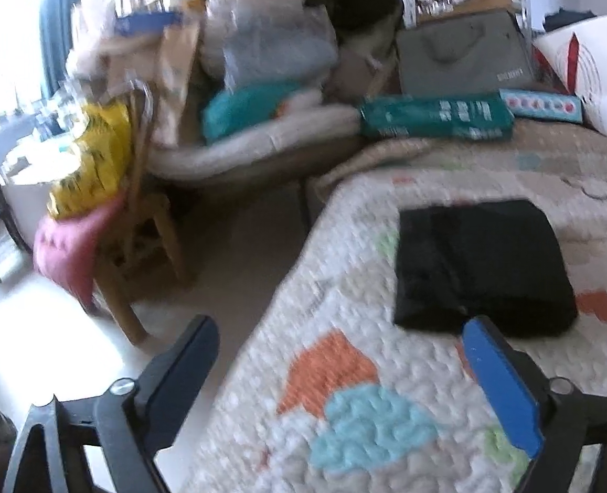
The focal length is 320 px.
A string stretched from the spot at pixel (439, 83) to the spot at pixel (238, 469) would measure 0.903 metres.
From the viewpoint of this photo, the spot at pixel (498, 433) is 0.184 metres away.
Depth-wise, of the spot at pixel (175, 328) and the spot at pixel (238, 469), the nearer is the spot at pixel (238, 469).
The spot at pixel (134, 181) appears at a camera distance of 0.726 metres.
The z-distance from the camera to the spot at pixel (91, 201) is 0.682 metres.
As the crow flies, the spot at pixel (175, 328) to the spot at pixel (275, 32) is 0.838 metres.
